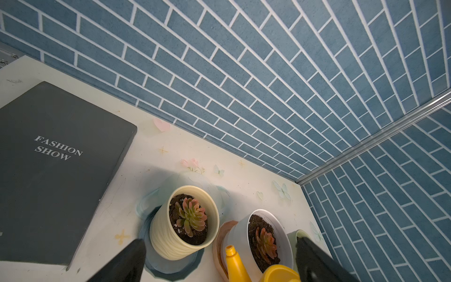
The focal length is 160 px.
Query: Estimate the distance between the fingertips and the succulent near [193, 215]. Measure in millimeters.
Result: Something like 200 millimeters.
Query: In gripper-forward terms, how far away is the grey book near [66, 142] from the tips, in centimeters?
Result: 19.6 centimeters ahead.
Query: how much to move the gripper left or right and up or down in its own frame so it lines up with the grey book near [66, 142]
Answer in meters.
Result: It's 0.278 meters left and 0.029 meters down.
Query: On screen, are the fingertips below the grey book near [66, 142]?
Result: Yes.
